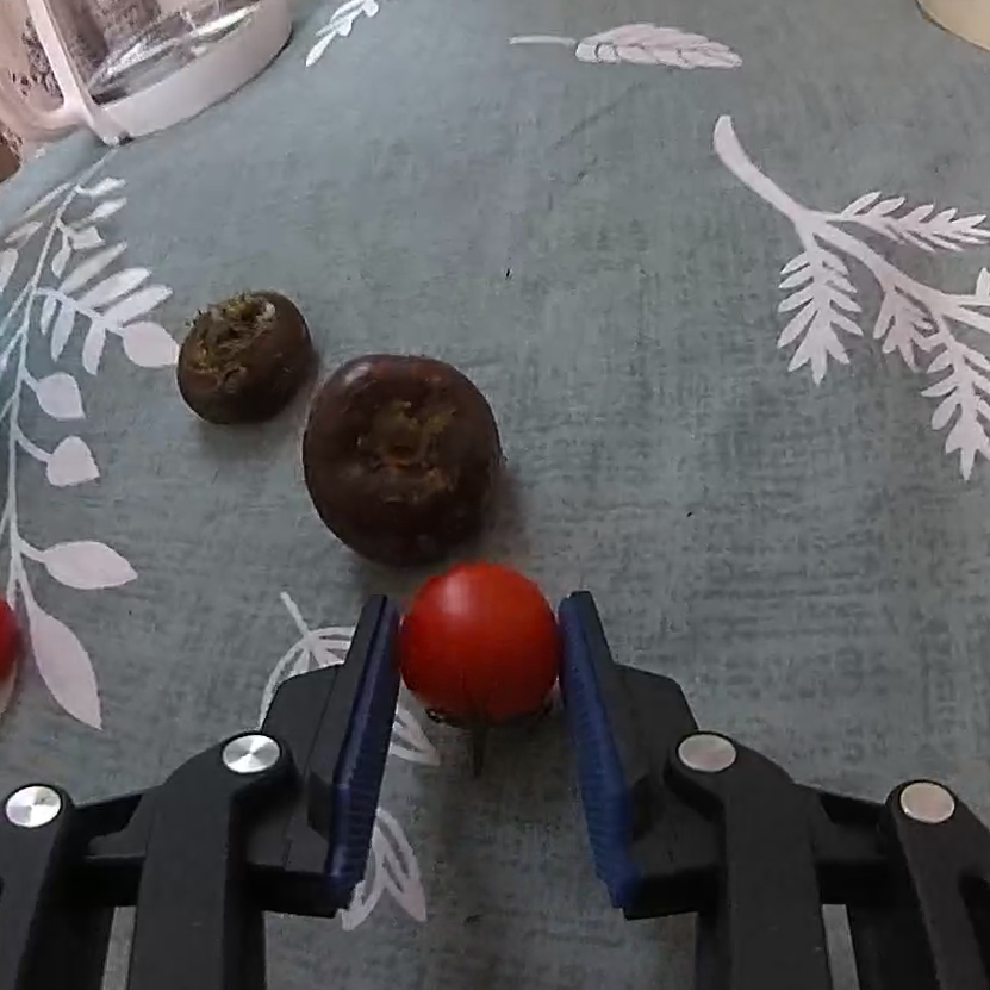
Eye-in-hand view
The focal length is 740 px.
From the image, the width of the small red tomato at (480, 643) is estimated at 2.7 centimeters.
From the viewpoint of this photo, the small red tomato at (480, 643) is 11.2 centimeters away.
